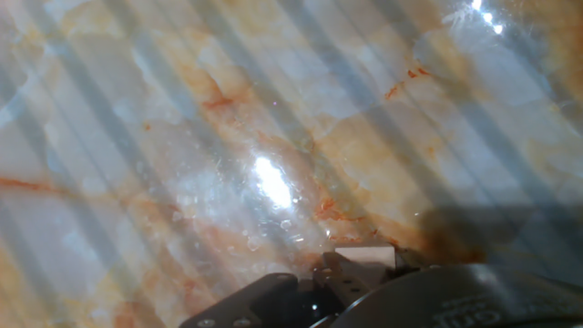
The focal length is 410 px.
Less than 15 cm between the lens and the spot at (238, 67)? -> no
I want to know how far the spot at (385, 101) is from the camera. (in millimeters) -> Around 247 mm.
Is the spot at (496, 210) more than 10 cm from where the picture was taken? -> yes
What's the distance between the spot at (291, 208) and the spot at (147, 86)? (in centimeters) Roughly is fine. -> Around 12 cm, point to point.
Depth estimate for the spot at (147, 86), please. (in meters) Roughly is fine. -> Roughly 0.26 m.
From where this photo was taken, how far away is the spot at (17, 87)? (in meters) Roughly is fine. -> Its depth is about 0.27 m.
